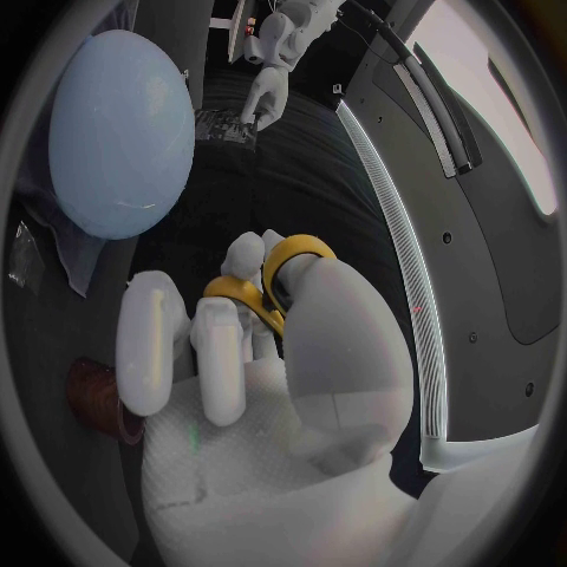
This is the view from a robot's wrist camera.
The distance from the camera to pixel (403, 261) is 1163 mm.
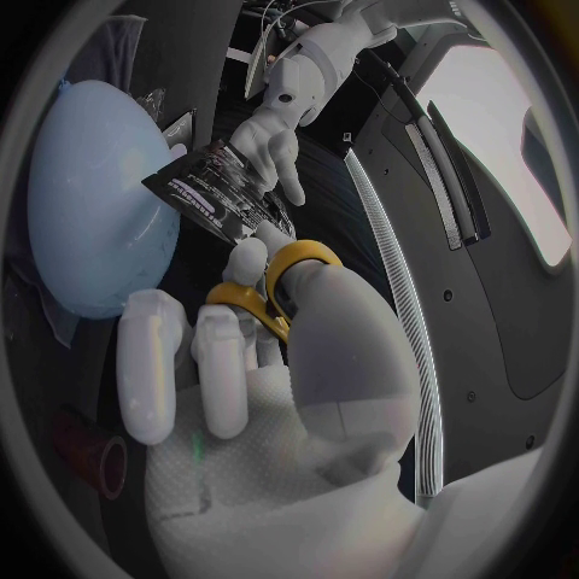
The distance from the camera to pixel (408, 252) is 1240 mm.
